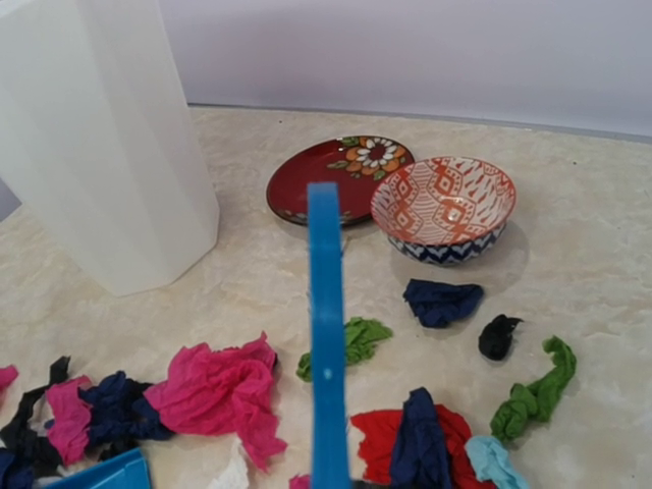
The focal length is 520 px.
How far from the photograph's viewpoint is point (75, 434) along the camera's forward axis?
0.357m

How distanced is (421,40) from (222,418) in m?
0.476

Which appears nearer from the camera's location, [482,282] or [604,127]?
[482,282]

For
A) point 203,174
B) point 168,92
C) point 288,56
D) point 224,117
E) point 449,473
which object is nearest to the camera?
point 449,473

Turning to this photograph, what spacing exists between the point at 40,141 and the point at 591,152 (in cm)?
51.7

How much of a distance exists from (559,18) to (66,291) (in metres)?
0.606

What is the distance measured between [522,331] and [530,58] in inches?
13.04

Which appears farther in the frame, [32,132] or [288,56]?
[288,56]

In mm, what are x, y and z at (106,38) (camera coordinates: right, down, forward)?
(-159, -153, 354)

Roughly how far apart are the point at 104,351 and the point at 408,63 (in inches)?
18.85

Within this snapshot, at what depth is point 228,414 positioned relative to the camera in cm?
35.8

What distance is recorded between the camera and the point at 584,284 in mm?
382

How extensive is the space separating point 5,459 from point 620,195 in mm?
572

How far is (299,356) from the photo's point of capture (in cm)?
40.1

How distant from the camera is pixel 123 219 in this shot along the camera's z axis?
1.447ft

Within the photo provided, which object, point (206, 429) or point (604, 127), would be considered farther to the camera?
point (604, 127)

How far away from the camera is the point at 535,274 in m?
0.403

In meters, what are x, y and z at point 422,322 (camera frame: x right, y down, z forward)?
(0.076, 0.058, 0.382)

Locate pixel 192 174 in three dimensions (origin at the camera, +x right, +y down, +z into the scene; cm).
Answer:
(-12.2, -6.7, 48.3)

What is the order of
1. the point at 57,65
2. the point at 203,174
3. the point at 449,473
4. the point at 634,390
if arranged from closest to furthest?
the point at 449,473 → the point at 634,390 → the point at 57,65 → the point at 203,174

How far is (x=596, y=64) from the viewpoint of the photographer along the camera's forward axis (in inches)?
19.63

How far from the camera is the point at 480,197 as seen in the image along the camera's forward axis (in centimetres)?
44.8

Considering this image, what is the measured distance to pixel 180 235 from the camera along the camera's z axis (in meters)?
0.490
